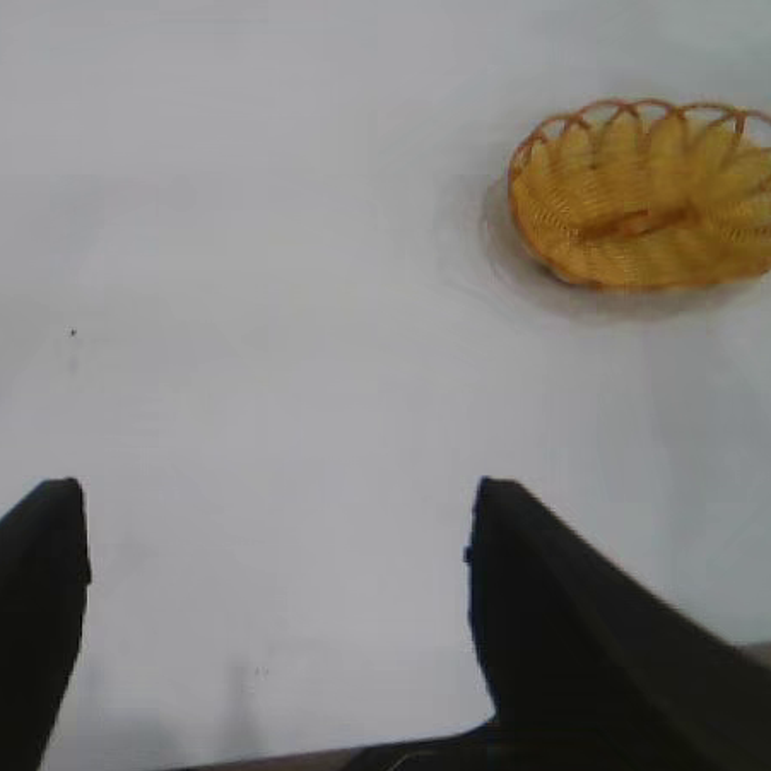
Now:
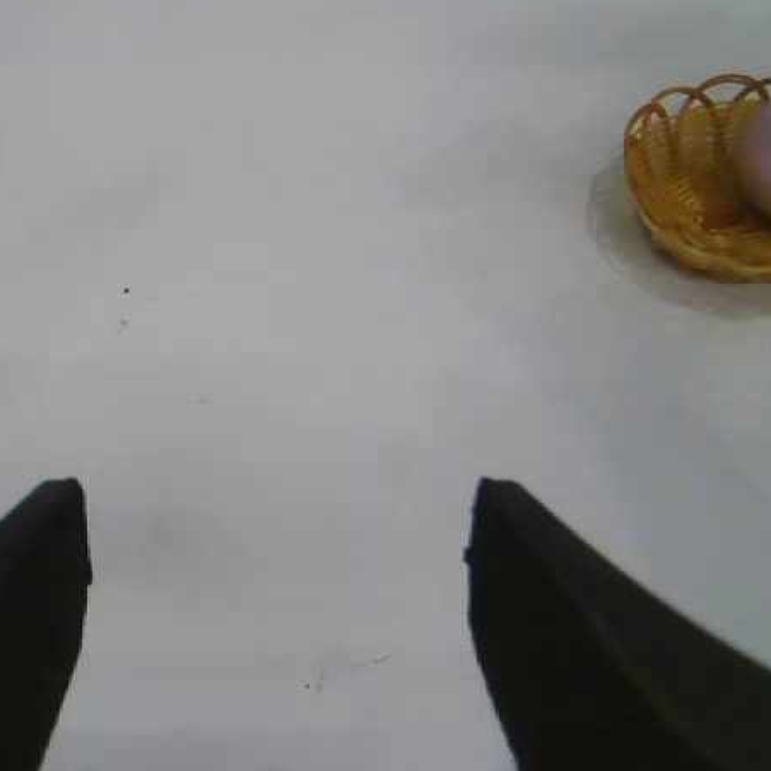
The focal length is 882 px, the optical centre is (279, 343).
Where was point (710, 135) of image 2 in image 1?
[587, 155]
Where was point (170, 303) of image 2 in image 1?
[119, 340]
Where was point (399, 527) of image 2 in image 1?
[326, 536]
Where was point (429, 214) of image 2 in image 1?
[343, 233]
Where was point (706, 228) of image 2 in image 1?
[582, 241]
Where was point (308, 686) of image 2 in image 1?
[260, 675]
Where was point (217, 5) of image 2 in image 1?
[133, 4]
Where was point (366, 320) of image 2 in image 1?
[292, 346]
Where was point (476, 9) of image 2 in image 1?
out of view
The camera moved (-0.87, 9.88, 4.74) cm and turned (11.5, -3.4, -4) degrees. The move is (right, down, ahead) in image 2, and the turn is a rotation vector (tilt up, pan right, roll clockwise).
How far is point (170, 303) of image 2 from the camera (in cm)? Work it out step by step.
In image 1: (119, 340)
Lens distortion: small
Without the rotation = (119, 340) rotated by (-11.5, 3.4, 4) degrees = (165, 509)
Parallax in y = 509 − 303 = 206 px
Pixels from centre = 509 − 343 = 166 px
Depth = (focal length × move down − pixels from centre × move ahead) ÷ parallax = (882 × 9.88 − 166 × 4.74) ÷ 206 = (8714.16 − 786.84) ÷ 206 = 7927.32 ÷ 206 = 38.5 cm
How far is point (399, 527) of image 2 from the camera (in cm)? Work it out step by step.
In image 1: (326, 536)
Lens distortion: small
Without the rotation = (326, 536) rotated by (-11.5, 3.4, 4) degrees = (363, 739)
Parallax in y = 739 − 527 = 212 px
Pixels from centre = 739 − 343 = 396 px
Depth = (focal length × move down − pixels from centre × move ahead) ÷ parallax = (882 × 9.88 − 396 × 4.74) ÷ 212 = (8714.16 − 1877.04) ÷ 212 = 6837.12 ÷ 212 = 32.3 cm
